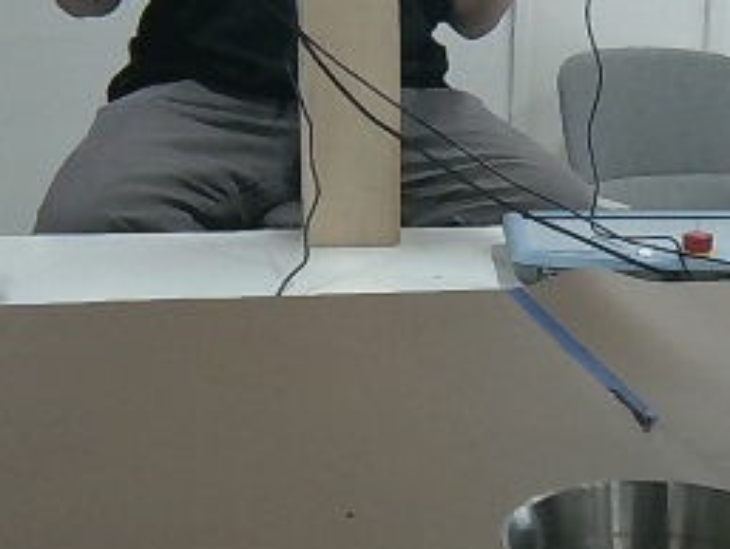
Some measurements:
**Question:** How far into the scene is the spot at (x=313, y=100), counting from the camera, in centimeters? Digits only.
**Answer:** 137.1

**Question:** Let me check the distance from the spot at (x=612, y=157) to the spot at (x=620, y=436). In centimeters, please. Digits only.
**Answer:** 206.5

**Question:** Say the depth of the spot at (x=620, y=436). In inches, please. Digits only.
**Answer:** 22.0

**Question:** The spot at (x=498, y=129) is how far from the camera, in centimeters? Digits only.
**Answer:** 169.3

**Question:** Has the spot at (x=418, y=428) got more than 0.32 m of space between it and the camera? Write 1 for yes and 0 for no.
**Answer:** 1

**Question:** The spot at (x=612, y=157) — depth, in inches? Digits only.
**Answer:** 101.1

